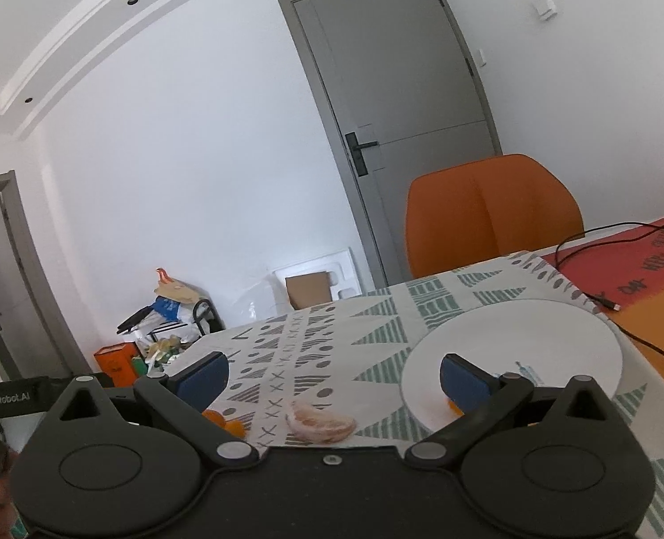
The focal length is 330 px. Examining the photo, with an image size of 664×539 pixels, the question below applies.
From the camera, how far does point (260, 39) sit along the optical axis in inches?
59.09

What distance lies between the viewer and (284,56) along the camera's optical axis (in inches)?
60.09

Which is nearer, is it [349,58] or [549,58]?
[549,58]

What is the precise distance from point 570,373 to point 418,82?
1.684 metres

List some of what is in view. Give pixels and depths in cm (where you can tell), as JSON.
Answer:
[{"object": "white plate", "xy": [545, 338], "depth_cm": 28.4}, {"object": "orange fruit", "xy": [455, 408]}]

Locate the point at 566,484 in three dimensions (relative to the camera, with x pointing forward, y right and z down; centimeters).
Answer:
(3.8, 4.1, 3.7)

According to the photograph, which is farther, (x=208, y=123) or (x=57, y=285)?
(x=57, y=285)

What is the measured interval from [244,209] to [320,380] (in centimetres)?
158.8

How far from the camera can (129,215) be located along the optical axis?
1.900m

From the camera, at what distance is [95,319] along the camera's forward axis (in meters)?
2.192

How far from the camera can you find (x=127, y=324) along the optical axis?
1.843m

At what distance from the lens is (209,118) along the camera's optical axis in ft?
5.491

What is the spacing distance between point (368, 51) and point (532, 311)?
1675 millimetres

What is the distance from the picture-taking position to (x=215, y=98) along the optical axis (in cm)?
163.4

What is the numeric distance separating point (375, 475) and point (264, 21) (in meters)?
2.050

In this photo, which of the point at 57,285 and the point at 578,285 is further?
the point at 57,285

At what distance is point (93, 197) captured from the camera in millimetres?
1880

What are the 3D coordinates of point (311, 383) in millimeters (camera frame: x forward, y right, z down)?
(384, -25, 138)
